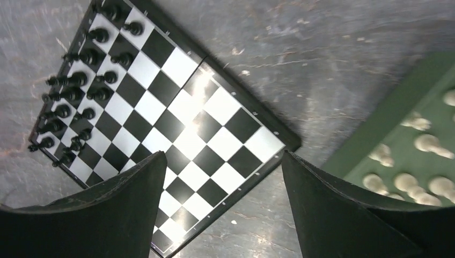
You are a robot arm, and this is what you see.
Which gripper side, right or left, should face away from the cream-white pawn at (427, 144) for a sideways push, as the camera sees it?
Left.

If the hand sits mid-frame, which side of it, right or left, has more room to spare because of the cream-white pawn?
Left.

